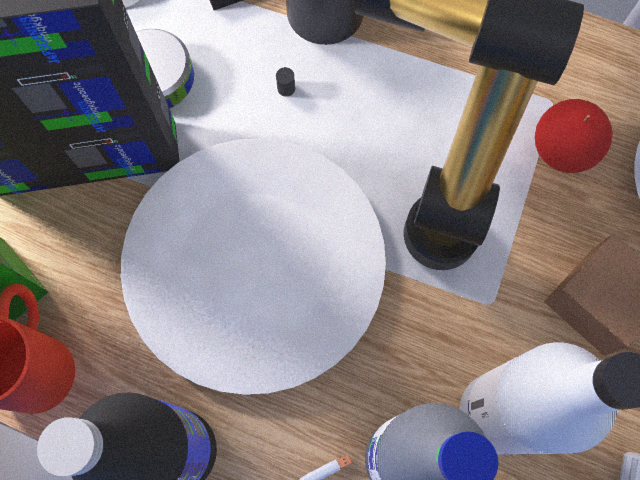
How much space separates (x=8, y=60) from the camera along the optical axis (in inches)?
20.44

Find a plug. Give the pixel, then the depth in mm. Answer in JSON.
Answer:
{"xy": [327, 469], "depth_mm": 650}

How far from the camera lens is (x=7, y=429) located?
1536mm

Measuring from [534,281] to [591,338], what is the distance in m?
0.076

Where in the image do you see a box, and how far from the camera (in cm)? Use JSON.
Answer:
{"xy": [602, 296], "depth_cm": 64.9}

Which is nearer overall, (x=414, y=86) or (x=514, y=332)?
(x=514, y=332)

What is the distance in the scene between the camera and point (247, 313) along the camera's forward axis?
0.700m

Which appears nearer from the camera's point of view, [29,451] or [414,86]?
[414,86]

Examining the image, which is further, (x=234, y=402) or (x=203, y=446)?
(x=234, y=402)

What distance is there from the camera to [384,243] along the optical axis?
72.5 centimetres

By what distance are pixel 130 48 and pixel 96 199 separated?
22.2cm

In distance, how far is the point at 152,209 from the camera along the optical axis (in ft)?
2.358

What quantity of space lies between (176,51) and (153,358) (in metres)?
0.318

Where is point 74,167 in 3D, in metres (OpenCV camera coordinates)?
(-0.242, -0.071, 0.704)

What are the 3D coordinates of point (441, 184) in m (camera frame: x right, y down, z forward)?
(0.104, -0.048, 0.613)

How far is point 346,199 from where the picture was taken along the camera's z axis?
72.2cm

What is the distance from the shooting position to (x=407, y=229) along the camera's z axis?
2.285 feet

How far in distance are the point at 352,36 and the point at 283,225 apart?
0.769 ft

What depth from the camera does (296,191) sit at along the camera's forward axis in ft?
2.407
